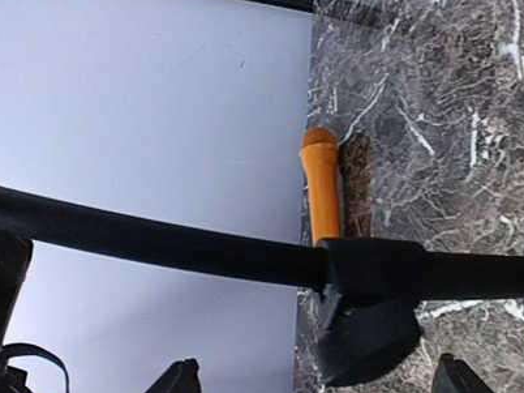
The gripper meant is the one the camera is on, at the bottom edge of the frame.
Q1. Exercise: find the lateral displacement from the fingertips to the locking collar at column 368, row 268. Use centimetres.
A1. 1.3 centimetres right

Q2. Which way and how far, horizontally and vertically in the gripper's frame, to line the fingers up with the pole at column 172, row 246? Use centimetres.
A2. 3.7 centimetres left, 2.1 centimetres up

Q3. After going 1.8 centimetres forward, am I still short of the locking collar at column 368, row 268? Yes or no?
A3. yes

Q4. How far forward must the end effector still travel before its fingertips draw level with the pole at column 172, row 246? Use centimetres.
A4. 2.6 centimetres

